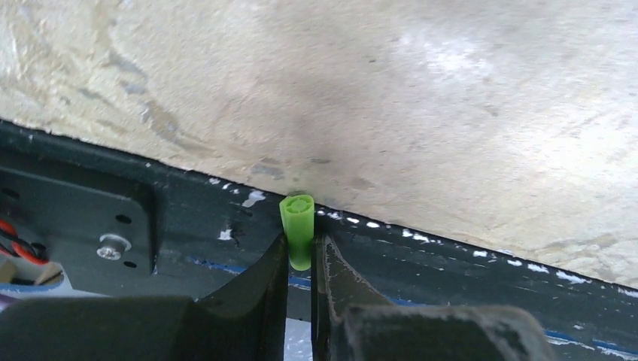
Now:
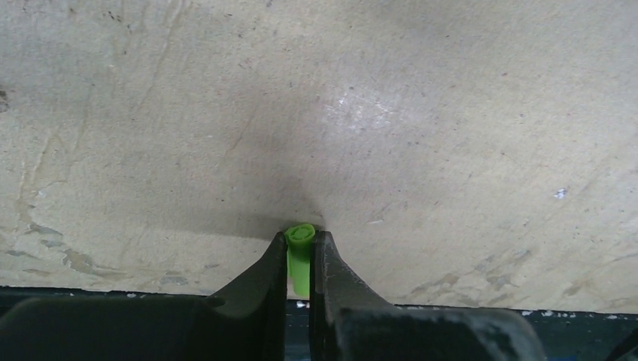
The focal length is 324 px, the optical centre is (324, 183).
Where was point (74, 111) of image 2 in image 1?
out of view
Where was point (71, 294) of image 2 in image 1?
[147, 164]
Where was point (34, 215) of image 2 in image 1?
[115, 37]
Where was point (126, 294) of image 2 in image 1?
[208, 178]
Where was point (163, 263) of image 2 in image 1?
[262, 145]
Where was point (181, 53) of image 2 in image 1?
out of view
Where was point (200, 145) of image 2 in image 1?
out of view
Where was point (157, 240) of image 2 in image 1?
[264, 109]
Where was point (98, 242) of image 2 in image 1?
[189, 98]
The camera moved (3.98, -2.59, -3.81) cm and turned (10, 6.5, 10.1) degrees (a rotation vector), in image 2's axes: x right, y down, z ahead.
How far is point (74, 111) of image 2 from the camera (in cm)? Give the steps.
Match in image 1: out of view, so can't triangulate
Estimated depth ≈ 10.4 cm
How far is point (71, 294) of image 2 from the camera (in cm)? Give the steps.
Match in image 1: (147, 164)
Lens distortion: small
With the camera's turn undone = (147, 164) rotated by (-10, -6.5, -10.1) degrees = (98, 259)
Disparity in y = 259 - 294 = -35 px
Pixels from centre = 259 - 183 = 76 px
Depth = (focal length · move down - pixels from centre · move ahead) / disparity = (324 · (-2.59) - 76 · (-3.81)) / (-35) = (-839.16 - (-289.56)) / (-35) = -549.6 / (-35) = 15.7 cm
